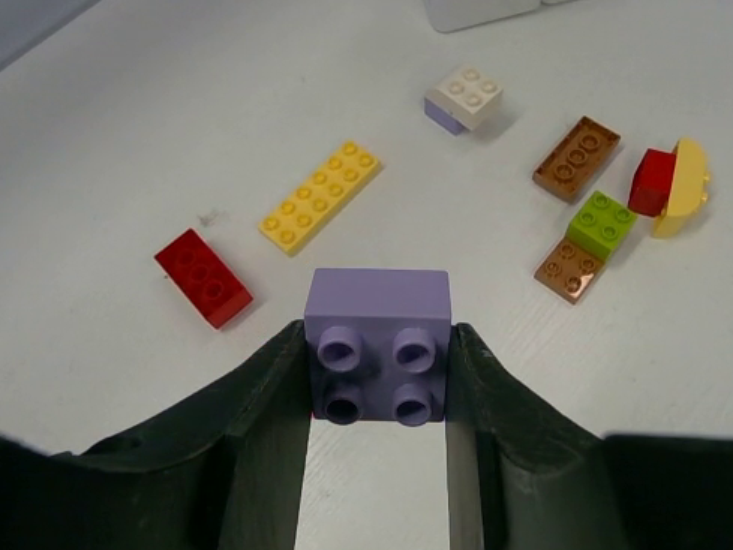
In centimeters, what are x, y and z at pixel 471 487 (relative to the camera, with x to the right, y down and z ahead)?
(1.4, 2.9, 7.9)

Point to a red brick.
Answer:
[203, 277]

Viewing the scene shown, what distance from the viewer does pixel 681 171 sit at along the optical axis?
0.367m

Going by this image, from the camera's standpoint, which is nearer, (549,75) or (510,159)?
(510,159)

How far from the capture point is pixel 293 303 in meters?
0.394

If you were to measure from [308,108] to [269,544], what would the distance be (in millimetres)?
404

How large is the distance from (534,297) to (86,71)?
414 millimetres

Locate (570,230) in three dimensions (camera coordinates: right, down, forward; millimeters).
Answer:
(131, -29, 369)

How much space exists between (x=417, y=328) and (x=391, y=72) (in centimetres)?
38.5

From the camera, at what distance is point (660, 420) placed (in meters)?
0.336

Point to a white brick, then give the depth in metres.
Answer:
(465, 98), 0.401 metres

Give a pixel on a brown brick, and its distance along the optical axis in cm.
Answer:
(577,156), 40.9 cm

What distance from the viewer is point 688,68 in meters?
0.436

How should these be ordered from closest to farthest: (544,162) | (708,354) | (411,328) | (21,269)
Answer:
1. (411,328)
2. (708,354)
3. (544,162)
4. (21,269)

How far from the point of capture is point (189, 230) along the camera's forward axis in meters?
0.400

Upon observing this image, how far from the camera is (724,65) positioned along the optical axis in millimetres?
434

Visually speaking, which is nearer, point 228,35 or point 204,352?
point 204,352

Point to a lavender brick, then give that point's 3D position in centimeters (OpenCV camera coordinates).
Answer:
(375,313), at (0.2, 0.8, 12.2)

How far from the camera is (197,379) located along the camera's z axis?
0.380 meters

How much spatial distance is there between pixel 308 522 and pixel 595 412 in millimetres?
180

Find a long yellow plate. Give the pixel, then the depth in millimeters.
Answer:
[320,195], 416 millimeters

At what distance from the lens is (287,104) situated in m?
0.465
